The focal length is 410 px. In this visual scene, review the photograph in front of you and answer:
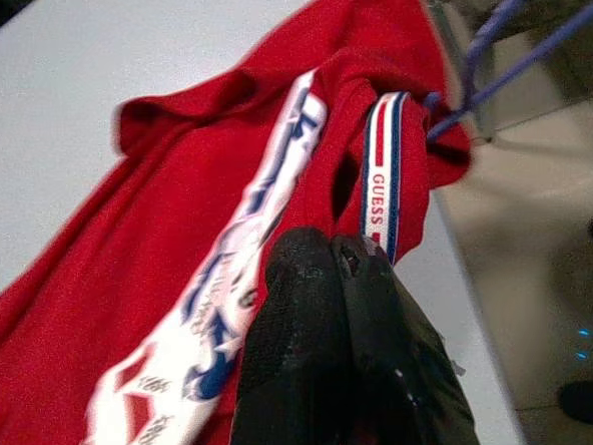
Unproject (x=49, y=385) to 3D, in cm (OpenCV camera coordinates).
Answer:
(-14.1, 9.3, 22.9)

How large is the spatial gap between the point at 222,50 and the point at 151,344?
243mm

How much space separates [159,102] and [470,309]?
21.7 cm

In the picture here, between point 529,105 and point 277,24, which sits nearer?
point 277,24

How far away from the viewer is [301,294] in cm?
6.7

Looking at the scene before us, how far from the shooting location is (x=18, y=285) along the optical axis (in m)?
0.277

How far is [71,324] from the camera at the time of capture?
0.786 ft

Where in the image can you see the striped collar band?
(380, 176)

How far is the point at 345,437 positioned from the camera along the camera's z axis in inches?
2.40

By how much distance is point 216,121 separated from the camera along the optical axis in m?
0.247

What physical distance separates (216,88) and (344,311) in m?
0.216

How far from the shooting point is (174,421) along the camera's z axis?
0.163m

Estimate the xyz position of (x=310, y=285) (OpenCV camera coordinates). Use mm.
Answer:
(2, 11, 69)

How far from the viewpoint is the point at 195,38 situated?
13.99 inches

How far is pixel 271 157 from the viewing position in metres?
0.204

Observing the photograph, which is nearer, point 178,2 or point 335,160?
point 335,160

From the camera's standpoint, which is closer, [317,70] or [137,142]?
[317,70]

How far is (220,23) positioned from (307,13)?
125 millimetres
